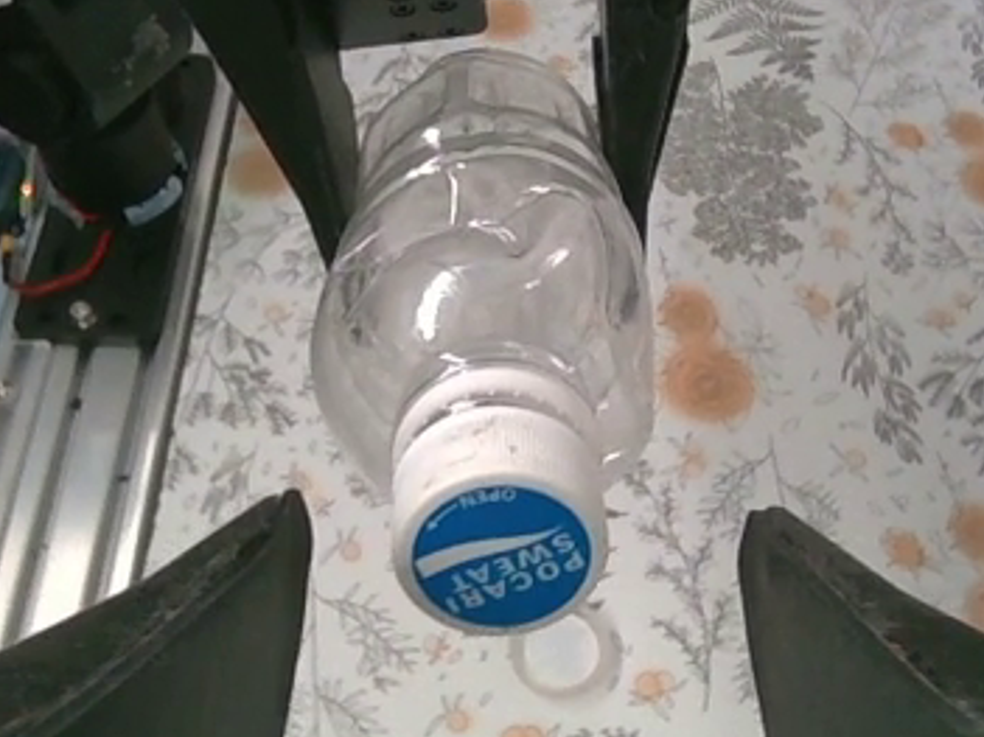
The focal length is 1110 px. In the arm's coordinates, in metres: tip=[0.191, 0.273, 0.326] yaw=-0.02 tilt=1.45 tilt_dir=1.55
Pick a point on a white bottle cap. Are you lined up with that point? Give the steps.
White bottle cap: at (503, 545)
Where the gripper would land if it went straight down: (522, 529)
Offset right in the image ~ -0.002 m
Offset up in the image ~ -0.003 m
Image right, in the arm's axes = (cos(yaw), sin(yaw)) = (cos(-0.02), sin(-0.02)) = (1.000, -0.020)
Image up, in the arm's axes = (-sin(yaw), cos(yaw)) = (0.020, 1.000)
Move = offset right * image right + offset up * image up = -0.002 * (1.000, -0.020) + (-0.003) * (0.020, 1.000) = (-0.002, -0.003) m
Target = tip + move = (0.191, 0.273) + (-0.002, -0.003) = (0.189, 0.270) m
Length of the move = sqrt((-0.002)**2 + (-0.003)**2) = 0.004 m
Lined up (within 0.02 m)? 0.004 < 0.02, so yes
